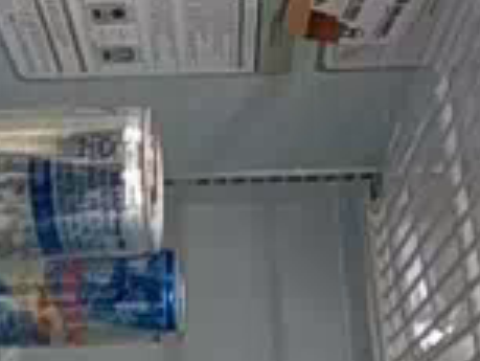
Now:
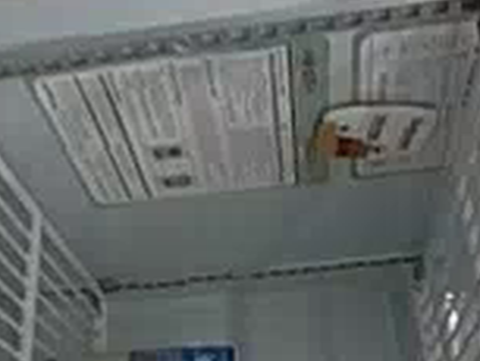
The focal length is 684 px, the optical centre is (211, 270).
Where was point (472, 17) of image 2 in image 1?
out of view
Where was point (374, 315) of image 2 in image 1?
[322, 236]
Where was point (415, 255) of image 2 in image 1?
[374, 172]
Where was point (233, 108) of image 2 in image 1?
out of view
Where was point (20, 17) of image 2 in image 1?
out of view
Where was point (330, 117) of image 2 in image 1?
out of view
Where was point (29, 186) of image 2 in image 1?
out of view
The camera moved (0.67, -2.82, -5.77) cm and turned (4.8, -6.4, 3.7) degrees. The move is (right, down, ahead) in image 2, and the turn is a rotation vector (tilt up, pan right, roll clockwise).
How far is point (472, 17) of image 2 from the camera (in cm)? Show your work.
Same point in image 1: out of view, so can't triangulate
Depth ≈ 33.6 cm
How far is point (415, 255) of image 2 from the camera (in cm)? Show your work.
Same point in image 1: (374, 172)
Lens distortion: small
With the camera's turn undone = (374, 172) rotated by (-4.8, 6.4, -3.7) degrees = (450, 215)
Disparity in y = 215 − 255 = -40 px
Pixels from centre = 215 − 270 = -55 px
Depth = (focal length × move down − pixels from centre × move ahead) / disparity = (684 × (-2.82) − (-55) × (-5.77)) / (-40) = (-1928.88 − 317.35) / (-40) = -2246.23 / (-40) = 56.2 cm
